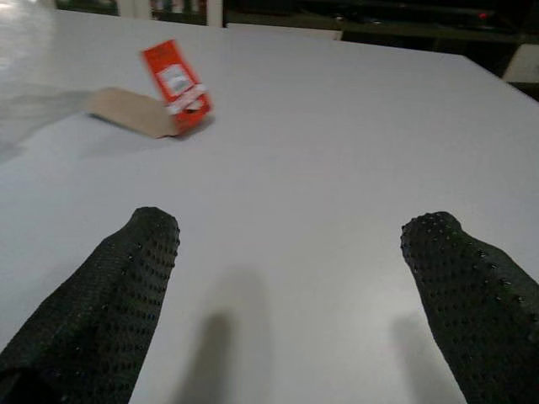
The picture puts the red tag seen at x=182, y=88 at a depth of 26 cm.
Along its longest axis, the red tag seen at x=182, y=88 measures 6 cm.
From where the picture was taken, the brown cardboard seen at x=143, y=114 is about 28 cm away.
